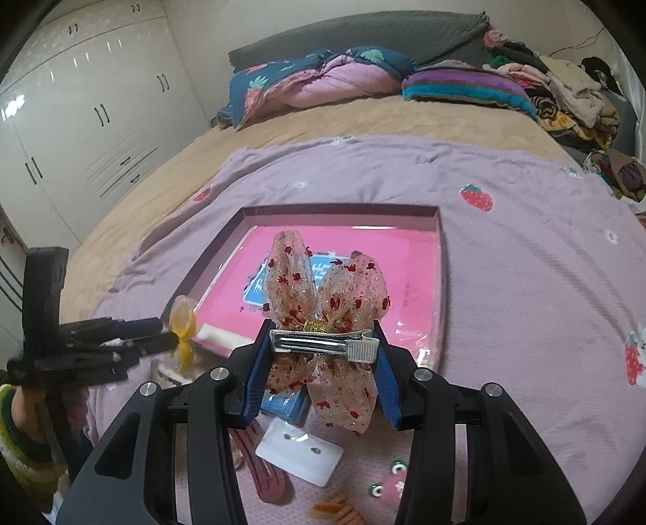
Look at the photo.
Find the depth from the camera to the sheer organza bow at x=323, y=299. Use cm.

11.3 cm

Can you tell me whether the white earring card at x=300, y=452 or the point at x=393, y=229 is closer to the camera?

the white earring card at x=300, y=452

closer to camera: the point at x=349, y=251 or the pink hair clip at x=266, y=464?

the pink hair clip at x=266, y=464

